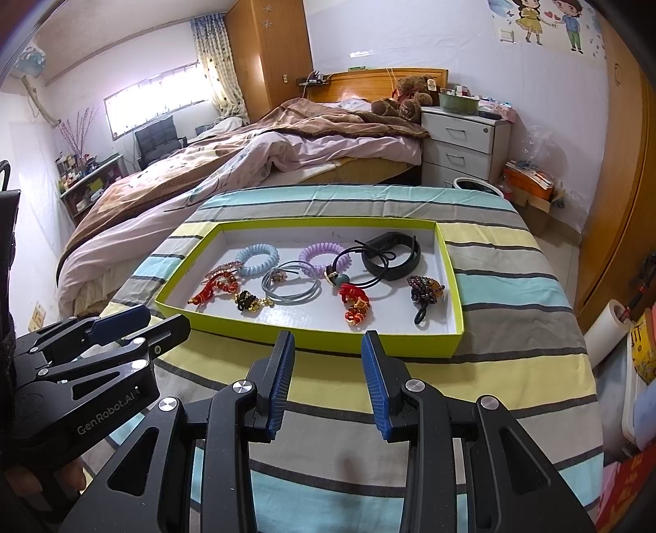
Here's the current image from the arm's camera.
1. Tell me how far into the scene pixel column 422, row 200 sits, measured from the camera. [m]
0.358
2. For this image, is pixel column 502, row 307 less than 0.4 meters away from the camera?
yes
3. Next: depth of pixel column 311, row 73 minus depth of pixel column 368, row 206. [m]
1.406
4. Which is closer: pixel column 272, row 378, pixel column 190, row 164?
pixel column 272, row 378
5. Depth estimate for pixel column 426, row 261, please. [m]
0.257
